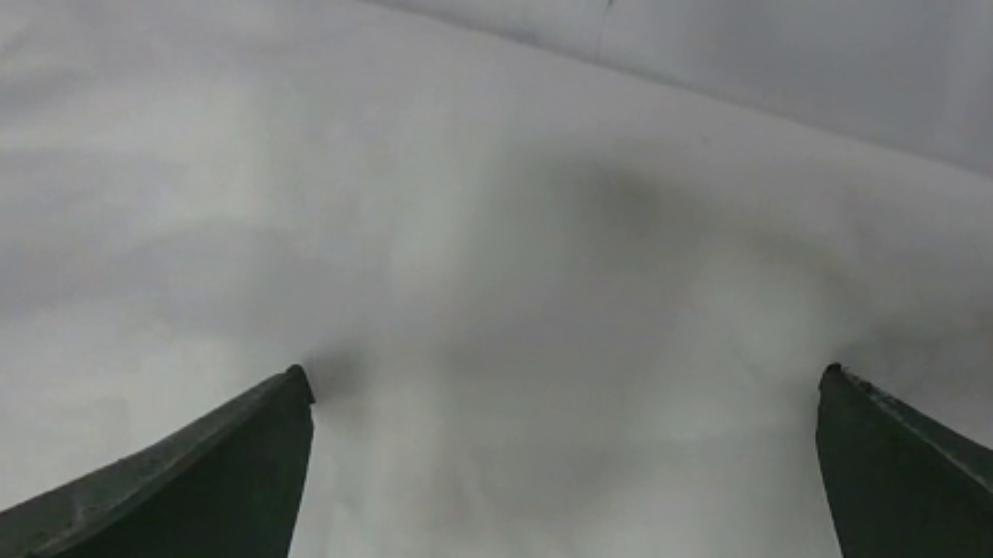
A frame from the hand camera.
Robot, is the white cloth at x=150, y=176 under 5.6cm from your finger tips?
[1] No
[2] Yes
1
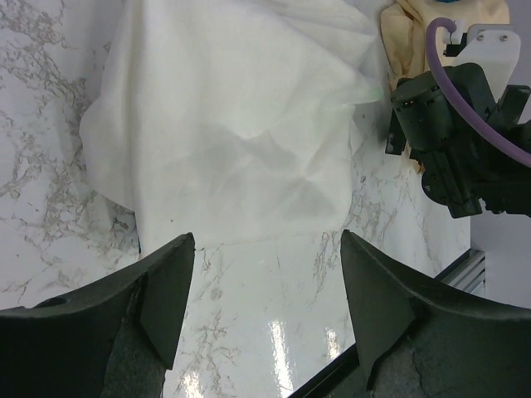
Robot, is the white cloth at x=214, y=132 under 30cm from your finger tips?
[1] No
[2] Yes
2
